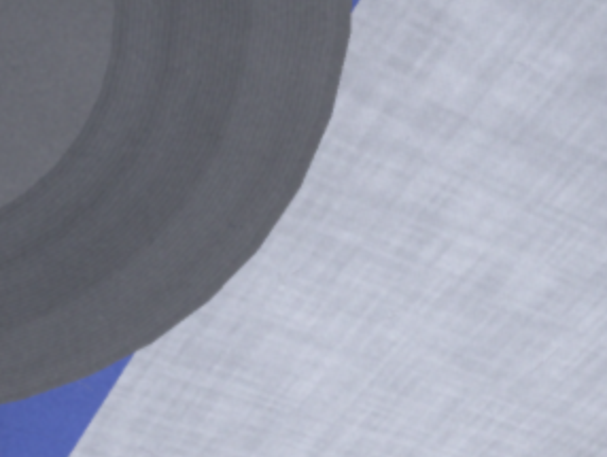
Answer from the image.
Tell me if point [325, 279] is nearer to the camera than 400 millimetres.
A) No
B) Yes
B
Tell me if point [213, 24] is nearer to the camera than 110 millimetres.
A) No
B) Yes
A
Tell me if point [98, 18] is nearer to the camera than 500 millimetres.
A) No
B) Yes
B
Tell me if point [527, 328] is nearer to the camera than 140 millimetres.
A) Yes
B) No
B
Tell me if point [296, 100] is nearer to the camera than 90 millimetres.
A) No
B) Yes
A
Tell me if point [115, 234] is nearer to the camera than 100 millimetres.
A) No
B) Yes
A
